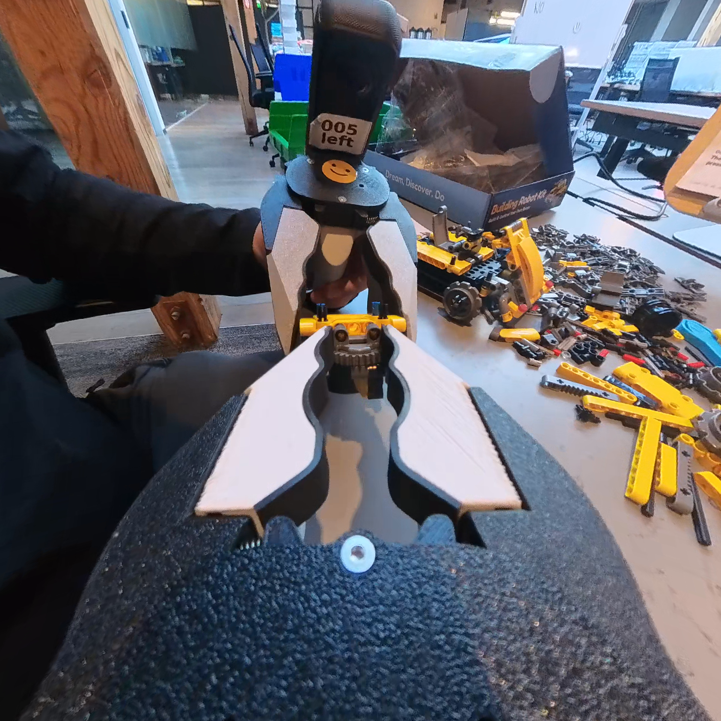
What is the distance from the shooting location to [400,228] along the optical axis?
0.211 meters

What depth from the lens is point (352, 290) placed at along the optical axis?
0.258m

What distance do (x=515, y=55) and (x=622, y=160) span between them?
166.25 inches

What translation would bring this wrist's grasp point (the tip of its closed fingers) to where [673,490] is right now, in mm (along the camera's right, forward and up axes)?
(188, 29, -92)

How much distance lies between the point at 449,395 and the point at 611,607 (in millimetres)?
55

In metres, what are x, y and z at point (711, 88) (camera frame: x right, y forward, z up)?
(3.495, 3.016, 2.716)

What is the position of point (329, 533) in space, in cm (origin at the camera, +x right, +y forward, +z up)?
(-1.7, 16.6, -9.5)

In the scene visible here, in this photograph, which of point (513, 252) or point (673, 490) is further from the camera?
point (513, 252)

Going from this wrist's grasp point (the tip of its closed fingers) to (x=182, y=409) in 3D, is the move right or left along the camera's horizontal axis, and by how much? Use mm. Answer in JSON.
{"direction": "left", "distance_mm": 191}

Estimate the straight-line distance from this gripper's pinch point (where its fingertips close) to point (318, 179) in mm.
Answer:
129

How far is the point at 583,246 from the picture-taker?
1.366ft

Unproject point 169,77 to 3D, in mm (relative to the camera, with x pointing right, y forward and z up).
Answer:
(-2805, 4443, 4161)

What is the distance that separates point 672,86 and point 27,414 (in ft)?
18.019

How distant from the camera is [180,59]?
4.429m

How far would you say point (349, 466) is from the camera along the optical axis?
193 mm

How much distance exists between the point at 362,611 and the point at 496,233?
505mm

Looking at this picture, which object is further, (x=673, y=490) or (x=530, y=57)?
(x=530, y=57)

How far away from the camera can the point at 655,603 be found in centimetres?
14.9

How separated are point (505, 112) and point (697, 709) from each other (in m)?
0.621

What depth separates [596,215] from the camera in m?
0.546

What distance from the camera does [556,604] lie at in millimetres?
46

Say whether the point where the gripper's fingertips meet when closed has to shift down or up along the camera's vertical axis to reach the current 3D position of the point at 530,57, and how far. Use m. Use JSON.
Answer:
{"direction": "up", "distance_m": 0.338}

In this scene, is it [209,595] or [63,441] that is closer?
[209,595]

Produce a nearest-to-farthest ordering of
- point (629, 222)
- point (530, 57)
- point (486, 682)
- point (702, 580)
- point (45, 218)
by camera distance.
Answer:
1. point (486, 682)
2. point (702, 580)
3. point (45, 218)
4. point (530, 57)
5. point (629, 222)

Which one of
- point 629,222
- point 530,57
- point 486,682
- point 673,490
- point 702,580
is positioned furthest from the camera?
point 629,222

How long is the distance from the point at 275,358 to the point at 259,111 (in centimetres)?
576.8

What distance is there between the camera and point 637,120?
173.4cm
